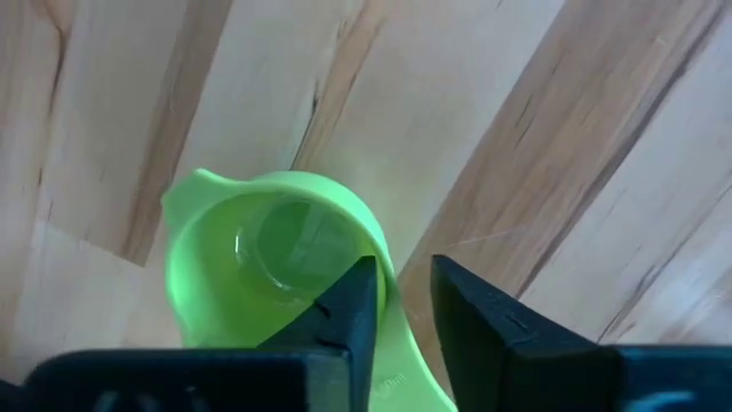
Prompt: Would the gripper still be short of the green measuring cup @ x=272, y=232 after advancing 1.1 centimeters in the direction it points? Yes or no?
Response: Yes

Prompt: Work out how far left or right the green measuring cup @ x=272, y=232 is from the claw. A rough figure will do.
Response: 5 centimeters left

